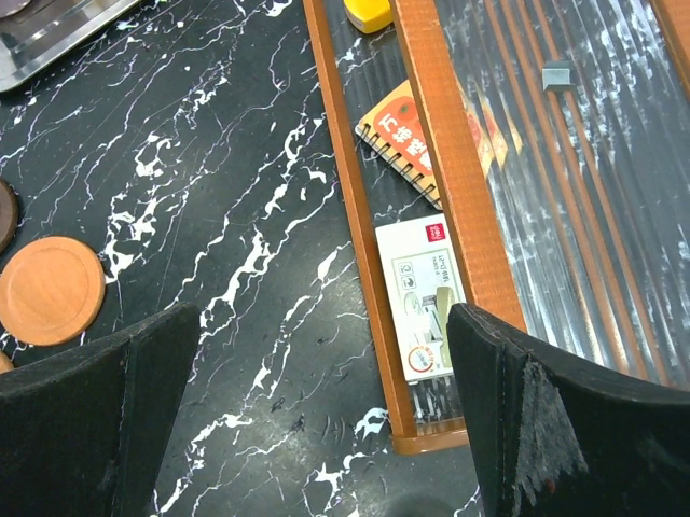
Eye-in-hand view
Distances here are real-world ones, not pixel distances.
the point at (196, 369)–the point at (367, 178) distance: 0.207 m
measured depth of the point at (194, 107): 0.378 m
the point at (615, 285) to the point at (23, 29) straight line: 0.574 m
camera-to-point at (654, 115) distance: 0.346 m
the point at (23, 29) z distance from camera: 0.401 m
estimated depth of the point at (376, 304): 0.305 m
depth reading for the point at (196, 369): 0.332 m
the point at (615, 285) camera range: 0.324 m
